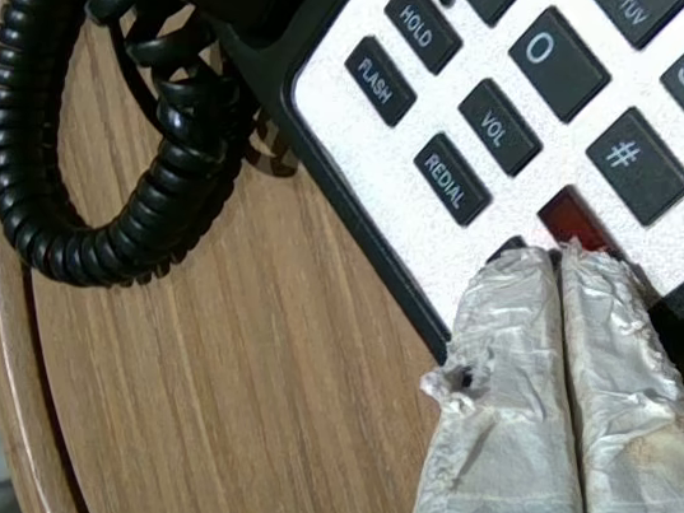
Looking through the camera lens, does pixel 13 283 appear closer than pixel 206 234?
No

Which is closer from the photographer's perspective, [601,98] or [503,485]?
[503,485]

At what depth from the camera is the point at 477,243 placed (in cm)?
13.7

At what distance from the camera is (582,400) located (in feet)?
0.296

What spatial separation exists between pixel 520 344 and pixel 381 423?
0.098m

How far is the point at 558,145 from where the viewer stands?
0.126 metres

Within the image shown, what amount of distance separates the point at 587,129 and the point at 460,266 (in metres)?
0.033

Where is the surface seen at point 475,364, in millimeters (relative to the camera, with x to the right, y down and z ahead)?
(16, 13, 96)

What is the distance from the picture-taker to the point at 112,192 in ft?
0.786

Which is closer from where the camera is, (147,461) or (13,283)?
(147,461)

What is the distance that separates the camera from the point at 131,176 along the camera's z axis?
0.235 meters

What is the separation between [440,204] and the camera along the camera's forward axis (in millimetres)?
142

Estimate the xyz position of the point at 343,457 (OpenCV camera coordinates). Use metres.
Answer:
(0.000, 0.048, 0.197)

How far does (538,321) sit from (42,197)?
7.07 inches

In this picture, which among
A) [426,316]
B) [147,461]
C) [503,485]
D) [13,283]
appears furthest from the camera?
[13,283]

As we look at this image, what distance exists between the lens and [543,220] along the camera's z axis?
0.128 metres

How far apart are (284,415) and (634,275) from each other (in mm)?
112

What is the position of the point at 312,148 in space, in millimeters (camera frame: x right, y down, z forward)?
(-5, -20, 159)

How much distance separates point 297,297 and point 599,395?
12.1 cm

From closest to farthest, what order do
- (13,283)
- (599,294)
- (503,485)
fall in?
(503,485)
(599,294)
(13,283)

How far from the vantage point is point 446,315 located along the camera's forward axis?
0.470 feet

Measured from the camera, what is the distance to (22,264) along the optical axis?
0.865ft

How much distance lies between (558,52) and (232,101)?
0.092 metres
